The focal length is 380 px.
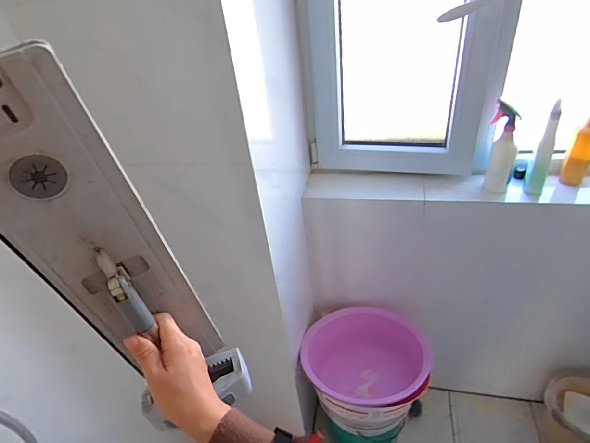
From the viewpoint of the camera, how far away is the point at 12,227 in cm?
33.4

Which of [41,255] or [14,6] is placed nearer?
[41,255]

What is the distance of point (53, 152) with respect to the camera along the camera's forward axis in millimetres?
316

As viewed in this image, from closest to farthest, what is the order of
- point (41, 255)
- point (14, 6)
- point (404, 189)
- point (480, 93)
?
point (41, 255) < point (14, 6) < point (480, 93) < point (404, 189)

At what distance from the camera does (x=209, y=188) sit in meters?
0.777

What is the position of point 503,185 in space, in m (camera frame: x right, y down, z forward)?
(0.561, -0.098, 1.034)

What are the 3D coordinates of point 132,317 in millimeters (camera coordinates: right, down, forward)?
(-176, 103, 417)

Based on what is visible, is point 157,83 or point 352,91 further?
point 352,91

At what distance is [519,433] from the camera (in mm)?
1418

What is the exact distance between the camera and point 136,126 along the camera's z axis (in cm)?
72.7

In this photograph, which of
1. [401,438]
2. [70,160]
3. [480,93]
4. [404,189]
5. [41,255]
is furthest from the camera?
[401,438]

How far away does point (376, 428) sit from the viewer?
1141 mm

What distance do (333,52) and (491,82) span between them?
0.401 meters

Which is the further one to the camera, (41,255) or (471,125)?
(471,125)

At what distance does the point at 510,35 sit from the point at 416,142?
35.5 centimetres

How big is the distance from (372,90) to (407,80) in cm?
12.8

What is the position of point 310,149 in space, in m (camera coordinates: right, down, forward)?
(0.049, -0.228, 1.212)

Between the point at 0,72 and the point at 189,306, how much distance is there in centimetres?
31.8

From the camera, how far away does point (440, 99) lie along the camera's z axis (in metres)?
1.053

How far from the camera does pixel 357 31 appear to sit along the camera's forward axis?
113.2 centimetres

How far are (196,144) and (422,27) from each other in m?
0.665

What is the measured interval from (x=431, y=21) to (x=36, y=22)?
0.834 m

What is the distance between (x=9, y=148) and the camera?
302 mm
